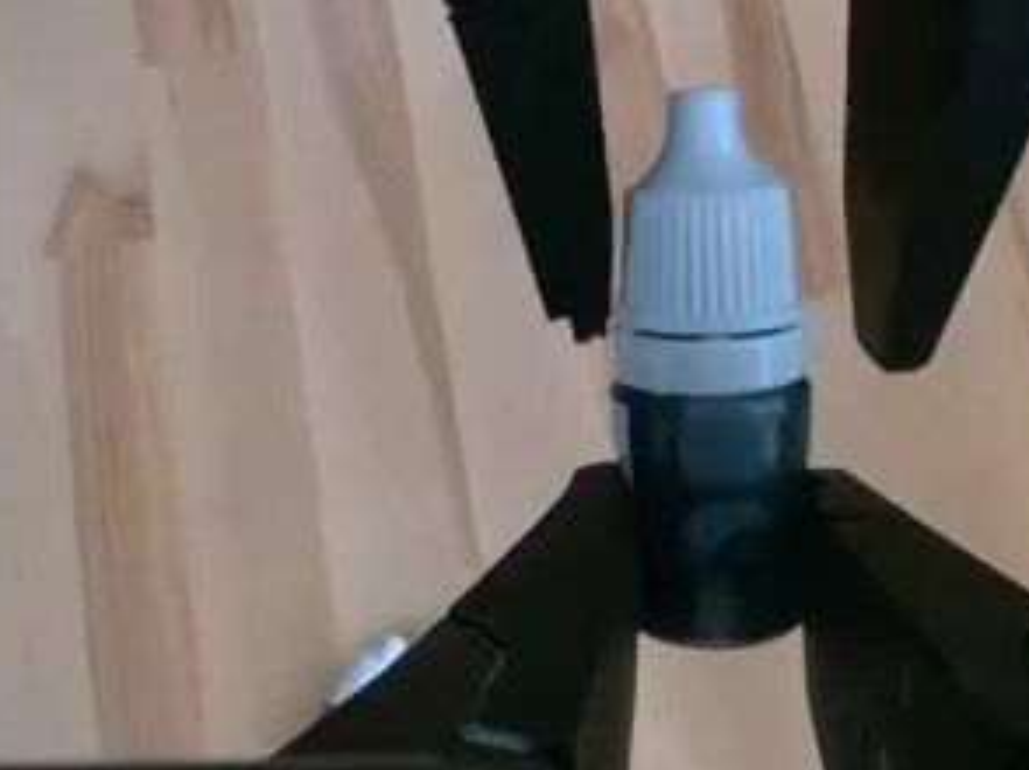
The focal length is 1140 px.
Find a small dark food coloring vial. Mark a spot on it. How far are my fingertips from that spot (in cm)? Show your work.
Where the fingertips would meet: pixel (736, 526), depth ~ 10.9 cm
Small dark food coloring vial: pixel (715, 393), depth ~ 9.5 cm
Forward = object depth - fingertip depth = 9.5 - 10.9 = -1.4 cm
Right of the fingertips ~ -0.3 cm
Down from the fingertips ~ -1.3 cm
Straight-line distance = sqrt(forward**2 + right**2 + down**2) = sqrt((-1.4)**2 + (-0.3)**2 + (-1.3)**2) = 1.9 cm
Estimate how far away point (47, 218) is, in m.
0.380
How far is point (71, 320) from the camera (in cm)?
37.1
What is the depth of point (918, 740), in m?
0.080
